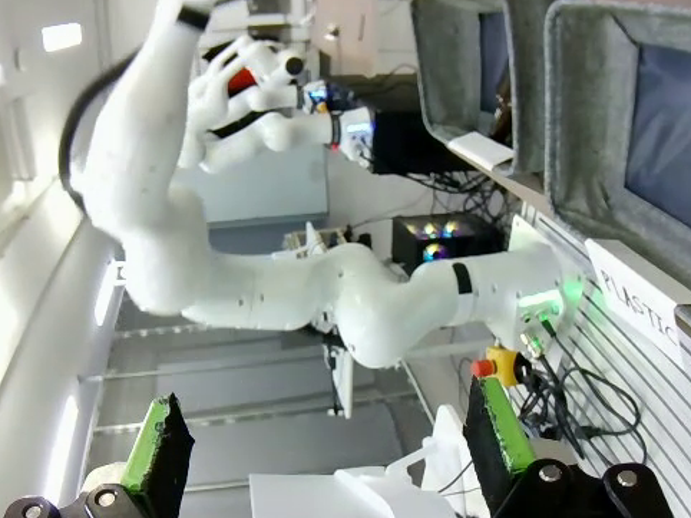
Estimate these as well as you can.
How much farther away does point (222, 441) sit than point (640, 7)?
3050 mm
What's the distance to point (673, 438) from the camera position?
591 mm
Please compare point (351, 264) and point (654, 152) and say which is nearer to the camera.
point (654, 152)
Work out whether point (551, 280) or point (310, 138) is the more distant one.
point (310, 138)
Point (310, 138) from point (222, 441), distance?
2404 mm
